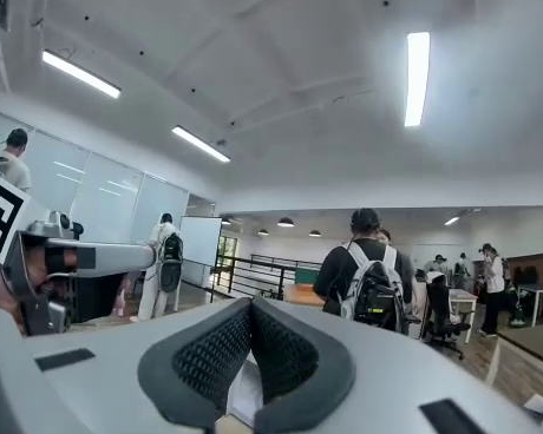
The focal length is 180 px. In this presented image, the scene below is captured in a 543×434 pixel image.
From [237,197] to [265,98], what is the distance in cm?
242.9

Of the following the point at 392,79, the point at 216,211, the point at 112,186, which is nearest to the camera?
the point at 392,79

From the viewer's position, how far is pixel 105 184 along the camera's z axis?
2.489 metres

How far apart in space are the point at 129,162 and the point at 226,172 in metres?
2.508

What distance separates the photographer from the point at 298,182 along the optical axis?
3820 mm

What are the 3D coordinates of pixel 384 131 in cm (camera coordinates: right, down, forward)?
(220.0, -162.6, 300.0)

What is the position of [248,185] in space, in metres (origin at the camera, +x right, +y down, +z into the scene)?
(-0.571, -0.787, 4.401)

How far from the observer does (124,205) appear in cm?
280.0

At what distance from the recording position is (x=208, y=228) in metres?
3.190

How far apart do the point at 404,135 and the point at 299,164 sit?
2235mm

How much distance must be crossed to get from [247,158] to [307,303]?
12.184 feet

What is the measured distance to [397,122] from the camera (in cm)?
269.2

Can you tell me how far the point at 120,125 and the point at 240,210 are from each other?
3.265 meters

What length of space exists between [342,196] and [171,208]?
3615 millimetres

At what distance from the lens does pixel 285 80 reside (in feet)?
7.961

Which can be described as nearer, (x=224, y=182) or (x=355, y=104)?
(x=355, y=104)

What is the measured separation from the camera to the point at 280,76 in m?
2.351

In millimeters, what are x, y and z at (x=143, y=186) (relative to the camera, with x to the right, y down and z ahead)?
(-2613, -620, 3103)

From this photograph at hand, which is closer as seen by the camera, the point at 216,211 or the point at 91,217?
the point at 91,217

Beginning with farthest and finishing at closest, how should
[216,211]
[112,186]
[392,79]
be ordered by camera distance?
[216,211], [112,186], [392,79]

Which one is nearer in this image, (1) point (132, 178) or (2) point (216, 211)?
(1) point (132, 178)

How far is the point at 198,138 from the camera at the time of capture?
272.8 centimetres

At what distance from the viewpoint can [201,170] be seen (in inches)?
166.45
